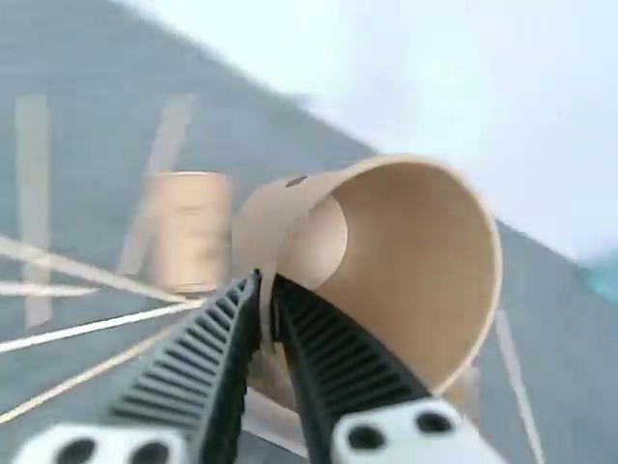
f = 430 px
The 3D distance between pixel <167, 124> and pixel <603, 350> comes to 58.2 centimetres.
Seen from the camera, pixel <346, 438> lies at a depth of 7.4 centimetres.
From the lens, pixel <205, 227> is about 39.8 centimetres away.
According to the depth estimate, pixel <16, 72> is 38.6 centimetres from the camera.
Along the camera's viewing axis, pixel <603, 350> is 54.8 centimetres out.
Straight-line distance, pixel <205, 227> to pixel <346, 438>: 34.1 centimetres.
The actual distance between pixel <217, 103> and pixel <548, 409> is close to 48.6 centimetres.
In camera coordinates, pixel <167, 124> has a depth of 43.3 centimetres.
